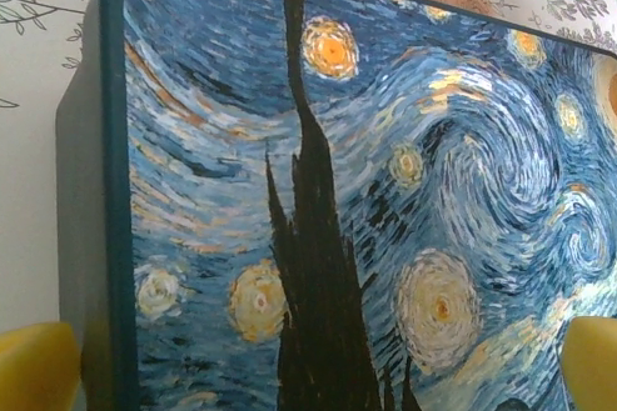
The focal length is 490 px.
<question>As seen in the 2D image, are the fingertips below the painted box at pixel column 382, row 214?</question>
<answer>Yes.</answer>
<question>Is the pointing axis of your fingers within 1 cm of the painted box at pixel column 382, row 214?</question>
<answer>no</answer>
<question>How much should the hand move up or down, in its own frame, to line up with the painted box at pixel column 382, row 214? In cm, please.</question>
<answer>Go 2.3 cm up.</answer>
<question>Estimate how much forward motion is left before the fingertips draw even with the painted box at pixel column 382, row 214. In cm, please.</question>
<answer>1.0 cm or so.</answer>
